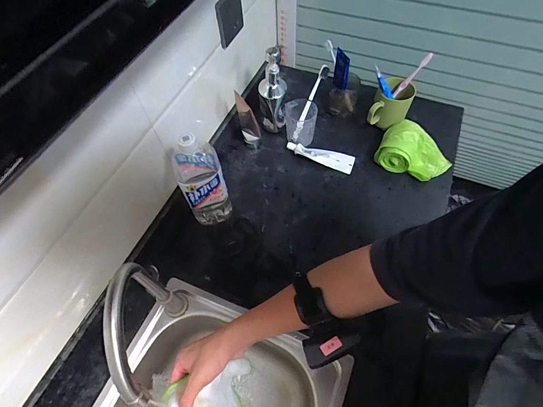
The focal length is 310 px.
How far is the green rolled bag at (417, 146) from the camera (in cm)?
70.1
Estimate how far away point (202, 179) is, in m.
0.552
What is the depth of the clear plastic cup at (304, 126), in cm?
75.1
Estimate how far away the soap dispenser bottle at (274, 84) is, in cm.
72.3
